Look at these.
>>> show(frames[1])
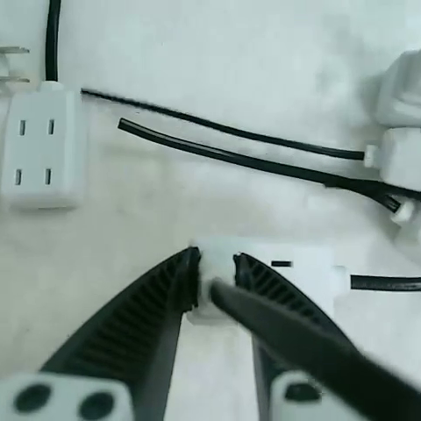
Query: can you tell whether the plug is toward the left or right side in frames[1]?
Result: Left
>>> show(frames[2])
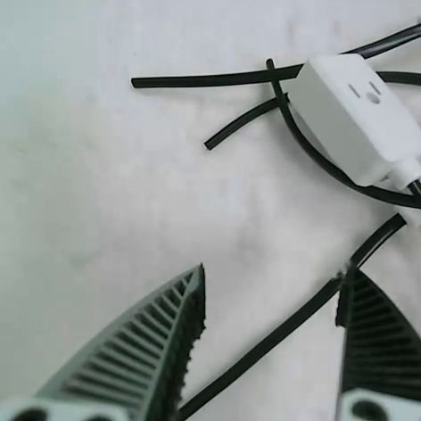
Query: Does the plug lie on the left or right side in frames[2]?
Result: Right
